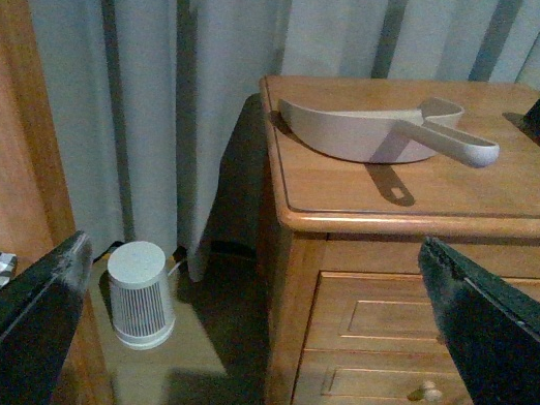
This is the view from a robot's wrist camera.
Q: Is the dustpan handle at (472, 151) lost if only the right half of the frame is kept?
A: no
Q: If the dustpan handle were slid sideways to the nearer side edge of the photo, which edge would it reach, right or left?
A: right
